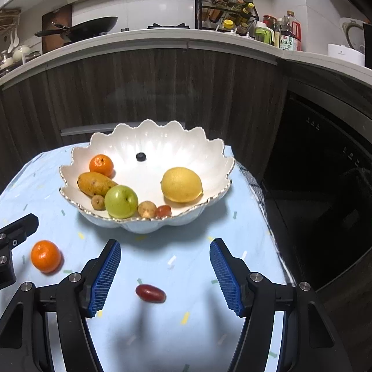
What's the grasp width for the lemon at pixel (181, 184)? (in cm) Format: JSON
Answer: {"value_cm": 6.1}
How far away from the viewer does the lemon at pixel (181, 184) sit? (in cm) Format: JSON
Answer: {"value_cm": 24.7}
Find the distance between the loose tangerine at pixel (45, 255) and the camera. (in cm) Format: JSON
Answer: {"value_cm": 18.2}
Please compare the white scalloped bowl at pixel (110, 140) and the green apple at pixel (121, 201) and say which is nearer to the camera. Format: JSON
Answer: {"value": "green apple"}
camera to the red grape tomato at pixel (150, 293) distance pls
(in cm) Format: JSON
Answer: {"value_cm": 17.2}
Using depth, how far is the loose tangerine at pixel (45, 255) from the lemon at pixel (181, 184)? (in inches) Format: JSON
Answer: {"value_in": 8.2}
